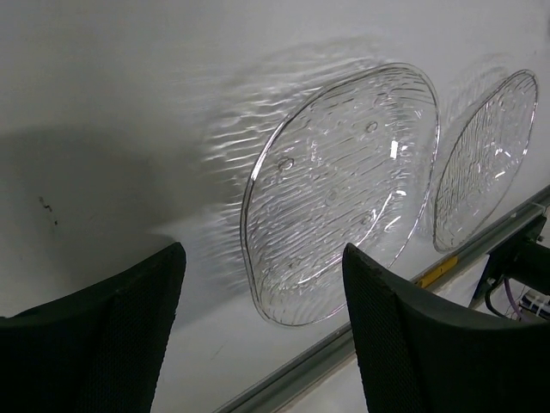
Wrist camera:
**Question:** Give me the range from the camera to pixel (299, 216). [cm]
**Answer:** 19 centimeters.

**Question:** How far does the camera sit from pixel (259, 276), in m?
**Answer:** 0.19 meters.

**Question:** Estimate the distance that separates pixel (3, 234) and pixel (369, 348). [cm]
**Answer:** 12 centimeters.

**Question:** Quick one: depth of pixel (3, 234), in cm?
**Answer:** 11 centimeters.

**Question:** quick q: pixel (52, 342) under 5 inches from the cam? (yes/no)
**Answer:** Yes.

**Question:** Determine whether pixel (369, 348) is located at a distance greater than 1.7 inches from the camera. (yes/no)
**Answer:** Yes.

